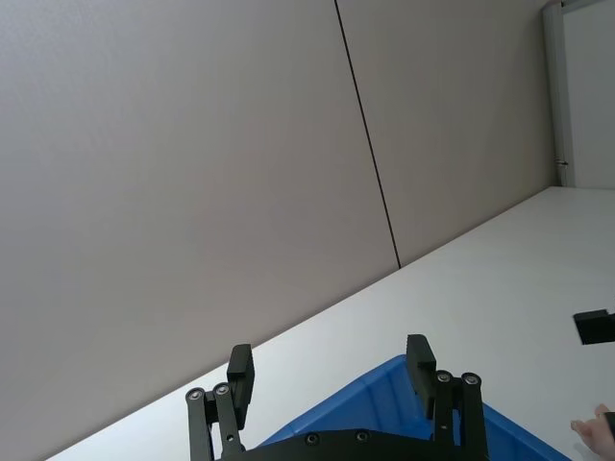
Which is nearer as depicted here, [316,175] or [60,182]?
[60,182]

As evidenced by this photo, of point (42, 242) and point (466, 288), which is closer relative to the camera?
point (42, 242)

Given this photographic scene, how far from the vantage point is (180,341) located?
511 millimetres

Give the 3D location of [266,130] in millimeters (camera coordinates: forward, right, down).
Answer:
(527, -59, -132)

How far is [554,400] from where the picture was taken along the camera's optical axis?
34.3 cm

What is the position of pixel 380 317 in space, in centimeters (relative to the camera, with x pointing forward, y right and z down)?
(54.2, 10.2, 13.3)

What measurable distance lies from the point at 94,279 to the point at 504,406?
1.520 ft

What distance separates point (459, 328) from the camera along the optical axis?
0.47 m

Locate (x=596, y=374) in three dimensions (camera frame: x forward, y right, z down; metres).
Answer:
(0.357, 0.273, 0.142)

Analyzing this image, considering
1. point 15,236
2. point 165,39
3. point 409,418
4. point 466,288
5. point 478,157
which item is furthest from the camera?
point 478,157

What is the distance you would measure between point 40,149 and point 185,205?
0.17m

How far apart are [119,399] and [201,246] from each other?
0.22 meters

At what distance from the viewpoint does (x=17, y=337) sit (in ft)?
1.38

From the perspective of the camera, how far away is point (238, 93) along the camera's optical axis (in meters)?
0.50

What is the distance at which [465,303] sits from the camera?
20.33 inches

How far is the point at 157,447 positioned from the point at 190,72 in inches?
17.56

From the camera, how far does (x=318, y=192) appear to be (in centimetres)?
57.6

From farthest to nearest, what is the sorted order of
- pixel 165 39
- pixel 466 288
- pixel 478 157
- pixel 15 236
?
pixel 478 157, pixel 466 288, pixel 165 39, pixel 15 236

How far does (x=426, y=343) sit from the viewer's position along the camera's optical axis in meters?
0.17

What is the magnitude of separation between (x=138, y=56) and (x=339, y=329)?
439 millimetres

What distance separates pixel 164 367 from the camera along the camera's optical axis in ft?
1.66

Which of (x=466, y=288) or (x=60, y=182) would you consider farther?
(x=466, y=288)

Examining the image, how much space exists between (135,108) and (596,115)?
77.0 cm
